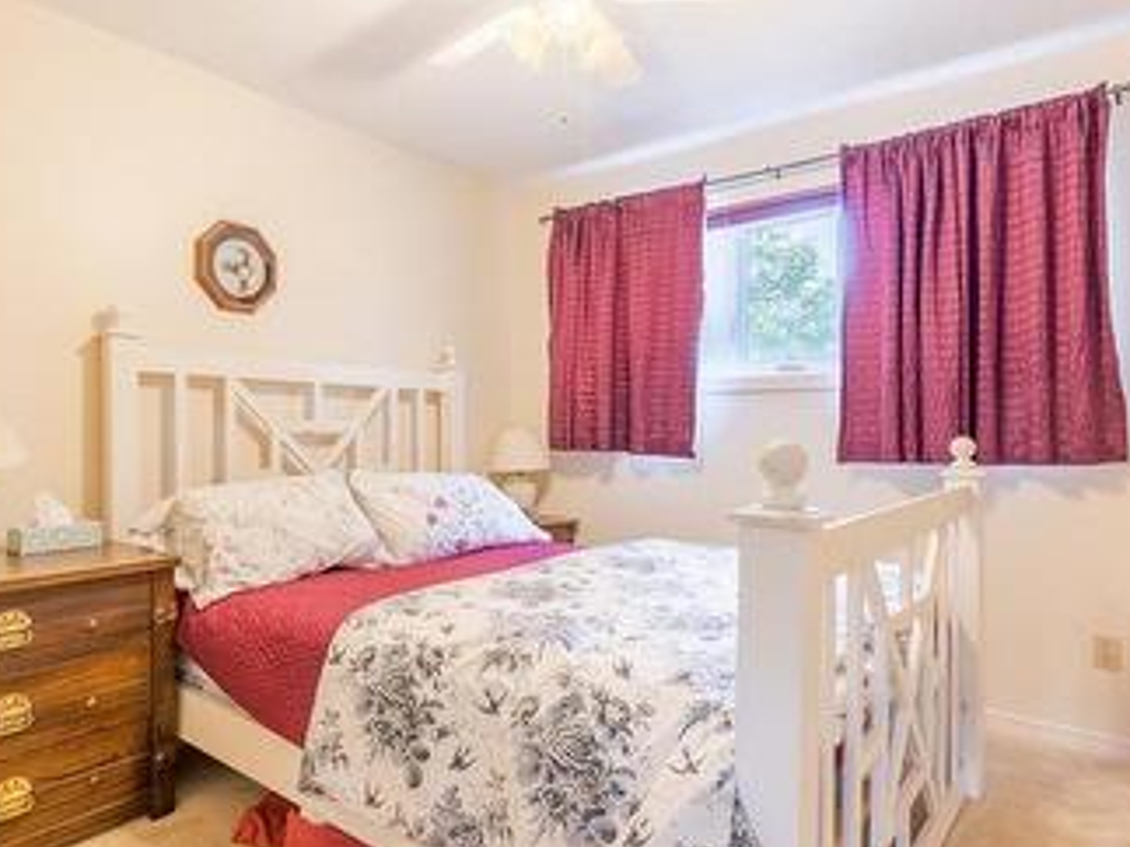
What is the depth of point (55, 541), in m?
2.021
